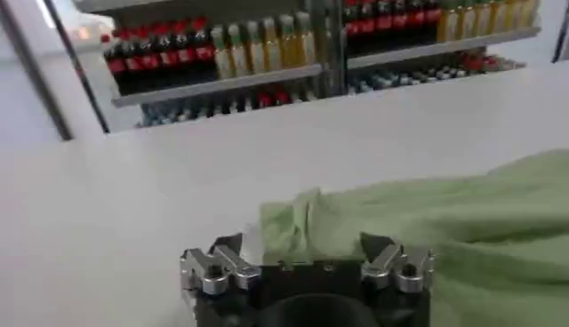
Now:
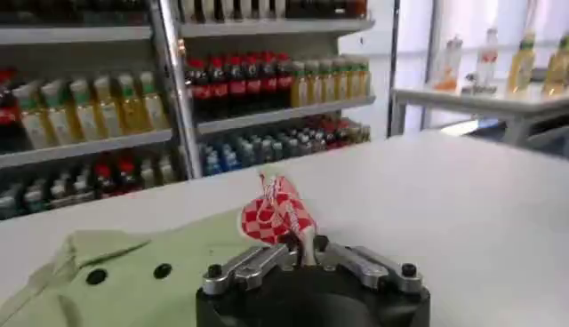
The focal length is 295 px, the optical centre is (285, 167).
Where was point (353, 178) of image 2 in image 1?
[543, 88]
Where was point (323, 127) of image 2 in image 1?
[465, 65]
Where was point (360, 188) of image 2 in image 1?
[555, 94]
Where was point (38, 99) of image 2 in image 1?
[225, 39]
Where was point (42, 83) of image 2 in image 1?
[224, 25]
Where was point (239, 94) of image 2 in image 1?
[385, 29]
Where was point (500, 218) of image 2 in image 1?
out of view
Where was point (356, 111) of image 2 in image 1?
[503, 50]
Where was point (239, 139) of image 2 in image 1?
[376, 76]
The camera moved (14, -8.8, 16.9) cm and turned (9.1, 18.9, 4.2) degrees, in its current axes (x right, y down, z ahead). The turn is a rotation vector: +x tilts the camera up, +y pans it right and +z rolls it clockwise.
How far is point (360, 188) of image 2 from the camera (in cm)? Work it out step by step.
Same point in image 1: (555, 94)
Lens distortion: small
With the camera's turn undone = (555, 94) rotated by (-9.1, -18.9, -4.2) degrees = (407, 139)
Disparity in y = 139 - 188 = -49 px
Pixels from centre = 139 - 167 = -28 px
Depth = (focal length * move down - pixels from centre * move ahead) / disparity = (295 * (-8.8) - (-28) * 16.9) / (-49) = (-2596 - (-473.2)) / (-49) = -2122.8 / (-49) = 43.3 cm
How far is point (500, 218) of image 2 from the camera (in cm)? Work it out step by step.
Same point in image 1: out of view, so can't triangulate
Depth ~ 33.9 cm
